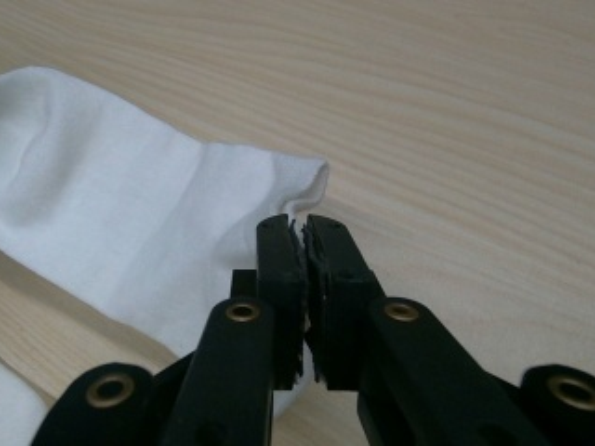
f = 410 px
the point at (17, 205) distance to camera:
0.163 metres
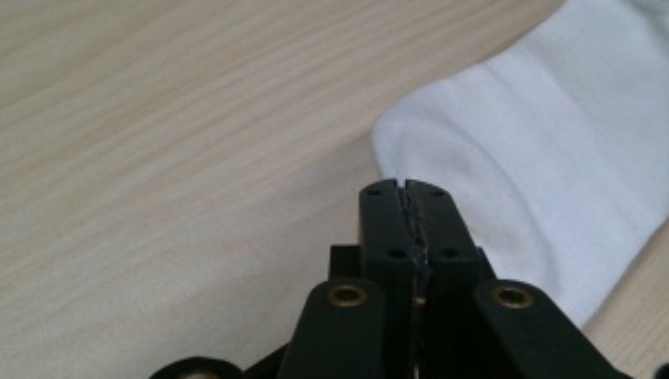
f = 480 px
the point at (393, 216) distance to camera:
0.089 metres
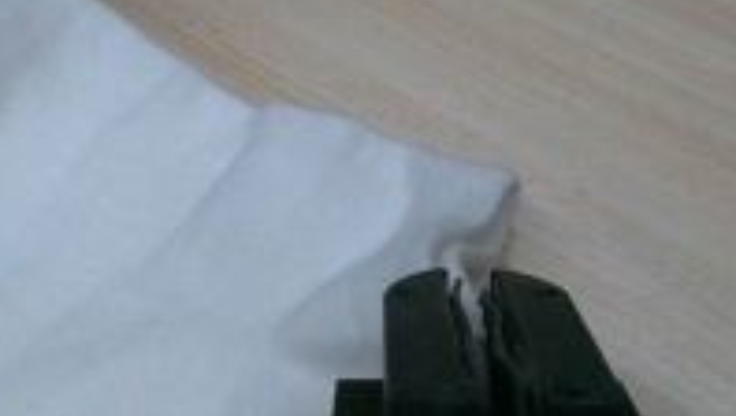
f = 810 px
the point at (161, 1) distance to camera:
0.198 metres
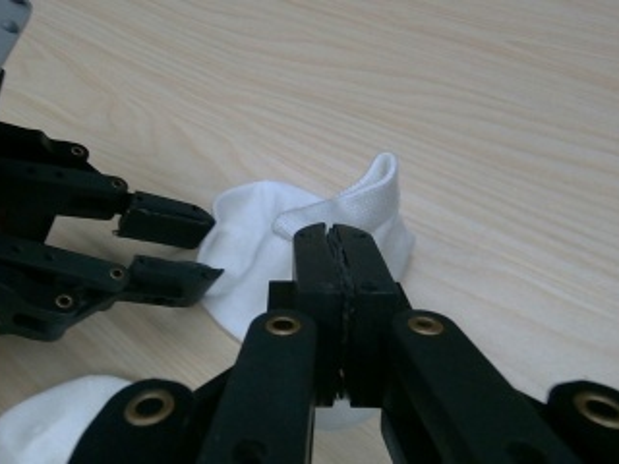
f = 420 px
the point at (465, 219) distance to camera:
0.212 metres
